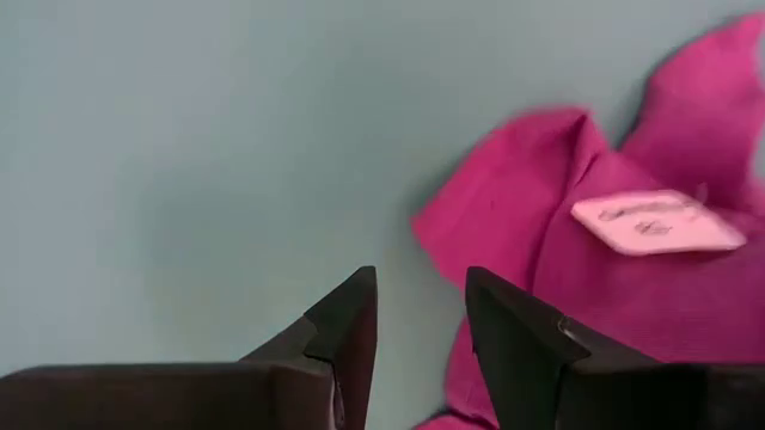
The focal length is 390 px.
How should I move — left/right, up/down — so the gripper aims at the cloth at (691,157)? Reply in plain English.
Answer:
Jog 0.146 m to the right and 0.018 m up.
Figure out whether the tag lies left or right of the hand. Reply in plain English.
Answer:
Pretty sure it's right.
How much does the wrist need to advance for the fingertips to be even with the cloth at (691,157)? Reply in plain English.
Answer:
Approximately 0.100 m.
Along the approach axis only, how far from the fingertips to the tag? Reply in plain English.
Answer:
I'd say 0.074 m.
